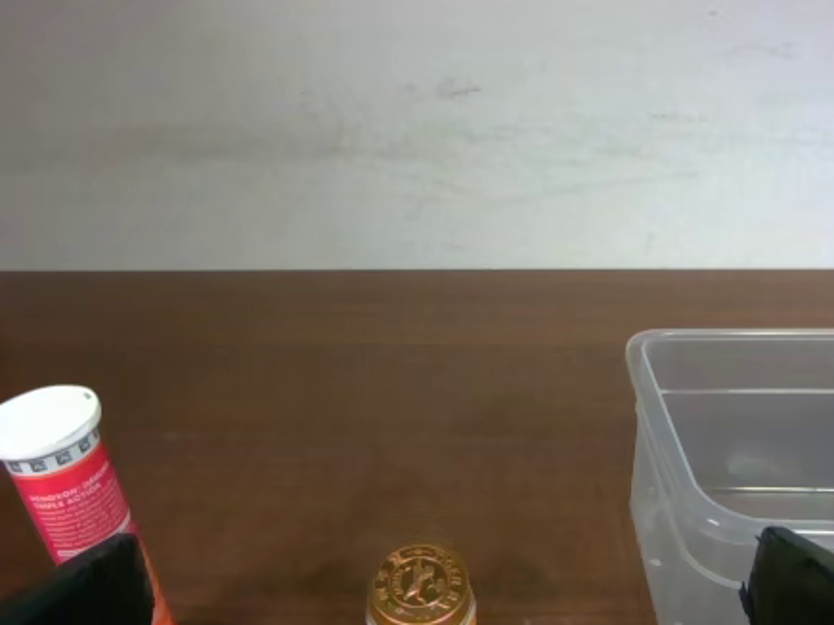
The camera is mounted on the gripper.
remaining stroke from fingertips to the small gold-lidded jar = 3.9 inches.
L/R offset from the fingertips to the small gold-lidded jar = Left 0.5 inches.
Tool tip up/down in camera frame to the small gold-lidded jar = Down.
